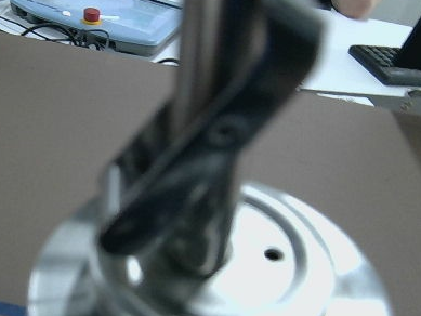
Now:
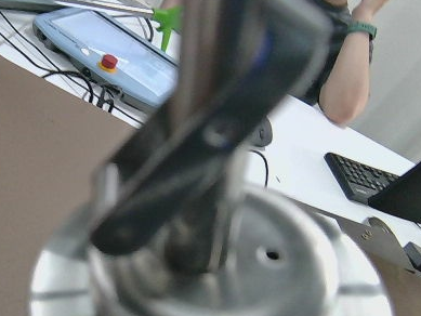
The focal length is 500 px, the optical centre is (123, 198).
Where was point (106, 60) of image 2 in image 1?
[88, 13]
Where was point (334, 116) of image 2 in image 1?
[351, 11]
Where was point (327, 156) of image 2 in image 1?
[351, 49]
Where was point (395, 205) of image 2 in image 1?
out of view
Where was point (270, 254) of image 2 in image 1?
moved
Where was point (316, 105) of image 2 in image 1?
[329, 7]
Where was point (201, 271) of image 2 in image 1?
moved
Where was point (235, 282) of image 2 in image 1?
moved
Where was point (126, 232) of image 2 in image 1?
moved
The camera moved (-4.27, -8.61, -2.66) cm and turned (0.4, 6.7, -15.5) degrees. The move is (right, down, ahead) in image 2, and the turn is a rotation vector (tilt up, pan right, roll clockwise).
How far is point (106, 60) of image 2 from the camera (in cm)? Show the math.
Same point in image 1: (88, 13)
Lens distortion: small
Without the rotation = (88, 13) rotated by (-0.4, -6.7, 15.5) degrees = (80, 5)
Disparity in y = 5 - 60 = -55 px
Pixels from centre = 5 - 198 = -193 px
Depth = (focal length * move down - pixels from centre * move ahead) / disparity = (500 * (-8.61) - (-193) * (-2.66)) / (-55) = (-4305 - 513.38) / (-55) = -4818.38 / (-55) = 87.6 cm
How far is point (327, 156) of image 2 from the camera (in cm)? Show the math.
Same point in image 1: (351, 49)
Lens distortion: small
Without the rotation = (351, 49) rotated by (-0.4, -6.7, 15.5) degrees = (313, 115)
Disparity in y = 115 - 156 = -41 px
Pixels from centre = 115 - 198 = -83 px
Depth = (focal length * move down - pixels from centre * move ahead) / disparity = (500 * (-8.61) - (-83) * (-2.66)) / (-41) = (-4305 - 220.78) / (-41) = -4525.78 / (-41) = 110.4 cm
